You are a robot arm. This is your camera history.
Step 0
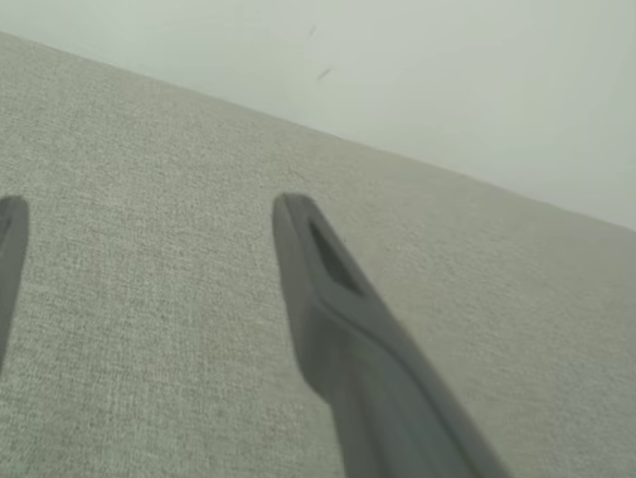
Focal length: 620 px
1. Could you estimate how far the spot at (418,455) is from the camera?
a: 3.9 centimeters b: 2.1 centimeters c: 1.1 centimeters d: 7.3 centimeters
d: 7.3 centimeters
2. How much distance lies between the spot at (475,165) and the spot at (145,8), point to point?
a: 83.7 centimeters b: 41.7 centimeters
b: 41.7 centimeters
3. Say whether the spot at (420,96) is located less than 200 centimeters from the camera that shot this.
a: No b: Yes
b: Yes
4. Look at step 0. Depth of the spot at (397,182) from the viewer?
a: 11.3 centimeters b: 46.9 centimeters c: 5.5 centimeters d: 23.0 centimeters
b: 46.9 centimeters
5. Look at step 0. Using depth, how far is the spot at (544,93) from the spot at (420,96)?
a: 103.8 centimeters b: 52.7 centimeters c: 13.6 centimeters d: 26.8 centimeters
c: 13.6 centimeters
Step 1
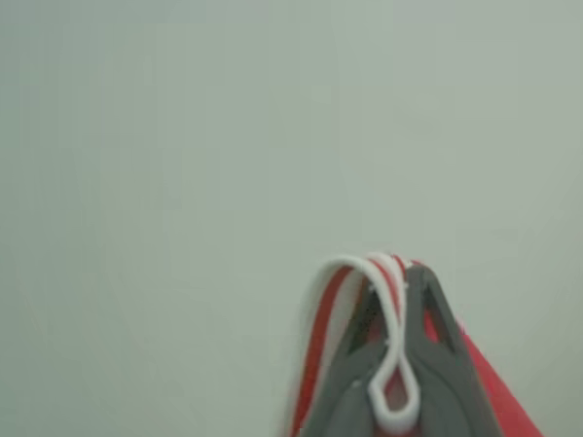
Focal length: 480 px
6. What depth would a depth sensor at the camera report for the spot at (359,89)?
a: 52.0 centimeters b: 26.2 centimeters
a: 52.0 centimeters
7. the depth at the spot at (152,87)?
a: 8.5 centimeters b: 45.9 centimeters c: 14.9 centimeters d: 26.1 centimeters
b: 45.9 centimeters
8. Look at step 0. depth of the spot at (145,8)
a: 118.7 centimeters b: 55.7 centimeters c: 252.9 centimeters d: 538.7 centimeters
b: 55.7 centimeters
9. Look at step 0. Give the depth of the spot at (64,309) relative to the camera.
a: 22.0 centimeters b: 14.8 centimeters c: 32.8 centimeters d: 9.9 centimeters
a: 22.0 centimeters
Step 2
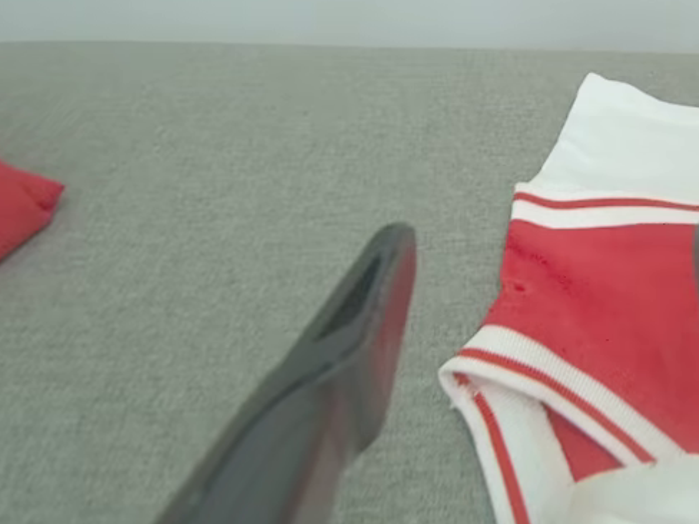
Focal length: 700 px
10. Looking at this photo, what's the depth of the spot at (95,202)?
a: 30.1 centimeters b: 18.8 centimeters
a: 30.1 centimeters
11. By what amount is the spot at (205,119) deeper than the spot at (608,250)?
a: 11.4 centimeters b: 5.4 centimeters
a: 11.4 centimeters
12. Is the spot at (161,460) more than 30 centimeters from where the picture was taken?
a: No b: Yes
a: No
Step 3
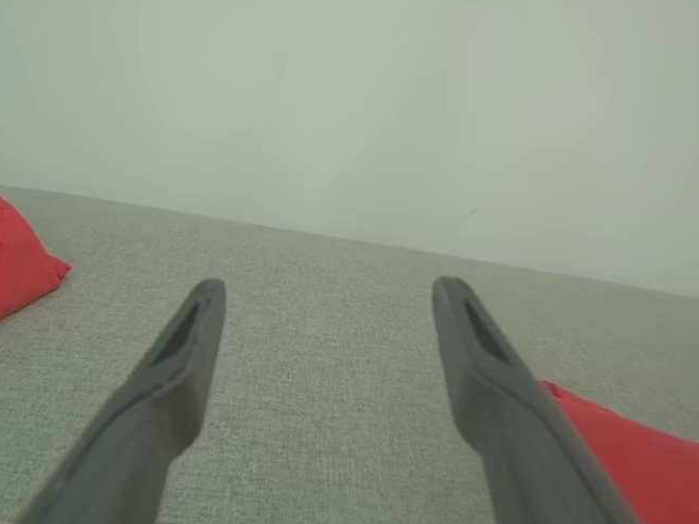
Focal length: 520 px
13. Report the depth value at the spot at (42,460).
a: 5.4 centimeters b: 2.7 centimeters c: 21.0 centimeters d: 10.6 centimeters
c: 21.0 centimeters
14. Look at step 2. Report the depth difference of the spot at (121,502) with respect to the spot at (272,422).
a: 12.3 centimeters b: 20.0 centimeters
a: 12.3 centimeters
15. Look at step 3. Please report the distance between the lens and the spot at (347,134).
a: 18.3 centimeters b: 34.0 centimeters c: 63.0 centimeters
c: 63.0 centimeters
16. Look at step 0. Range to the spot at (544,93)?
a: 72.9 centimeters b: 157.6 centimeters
a: 72.9 centimeters
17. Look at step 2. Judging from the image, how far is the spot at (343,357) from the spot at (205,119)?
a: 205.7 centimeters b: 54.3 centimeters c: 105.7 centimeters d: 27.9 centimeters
d: 27.9 centimeters
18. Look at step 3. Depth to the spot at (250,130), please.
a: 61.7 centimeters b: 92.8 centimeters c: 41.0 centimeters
a: 61.7 centimeters
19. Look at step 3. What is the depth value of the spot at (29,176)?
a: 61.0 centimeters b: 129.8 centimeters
a: 61.0 centimeters
